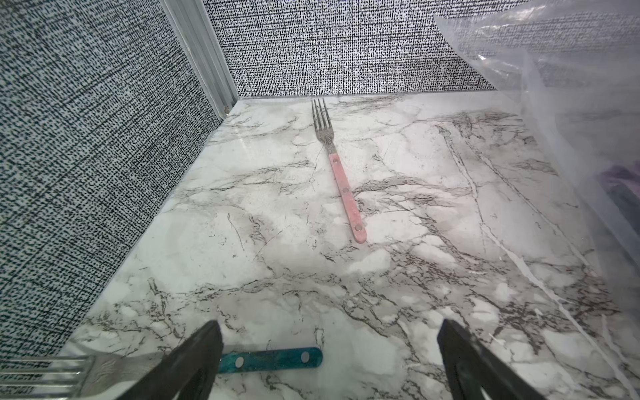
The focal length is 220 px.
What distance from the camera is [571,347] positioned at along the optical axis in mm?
145

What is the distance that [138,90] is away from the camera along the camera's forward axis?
0.289m

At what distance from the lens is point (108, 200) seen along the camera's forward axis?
10.29 inches

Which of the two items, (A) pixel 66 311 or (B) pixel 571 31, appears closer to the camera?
(A) pixel 66 311

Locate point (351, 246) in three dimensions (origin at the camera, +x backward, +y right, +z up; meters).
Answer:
(-0.201, 0.024, -0.037)

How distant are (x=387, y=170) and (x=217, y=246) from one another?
0.195m

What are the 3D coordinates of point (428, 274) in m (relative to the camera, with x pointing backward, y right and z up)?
(-0.181, 0.083, -0.054)

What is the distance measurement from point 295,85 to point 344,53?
0.098 meters

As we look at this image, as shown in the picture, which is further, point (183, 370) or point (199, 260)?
point (199, 260)

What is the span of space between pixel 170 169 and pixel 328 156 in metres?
0.247

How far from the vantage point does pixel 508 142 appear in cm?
26.0

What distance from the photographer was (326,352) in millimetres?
156

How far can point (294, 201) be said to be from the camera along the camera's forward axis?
23.9 centimetres

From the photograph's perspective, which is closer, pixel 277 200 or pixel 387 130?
pixel 277 200

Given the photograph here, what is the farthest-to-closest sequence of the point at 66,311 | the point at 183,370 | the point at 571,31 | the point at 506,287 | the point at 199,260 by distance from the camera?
the point at 571,31, the point at 66,311, the point at 199,260, the point at 506,287, the point at 183,370

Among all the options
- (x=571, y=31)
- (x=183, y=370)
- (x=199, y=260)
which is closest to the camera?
(x=183, y=370)

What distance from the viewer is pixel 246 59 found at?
39.1 centimetres

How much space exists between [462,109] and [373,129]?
0.127 metres

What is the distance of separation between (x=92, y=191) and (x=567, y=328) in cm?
44.5

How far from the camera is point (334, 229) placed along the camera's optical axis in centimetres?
21.3

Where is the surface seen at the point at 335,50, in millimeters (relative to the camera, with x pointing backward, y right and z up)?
(-363, 16, 234)

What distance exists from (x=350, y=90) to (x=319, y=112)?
0.096 metres

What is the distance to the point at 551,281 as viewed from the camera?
0.169 meters
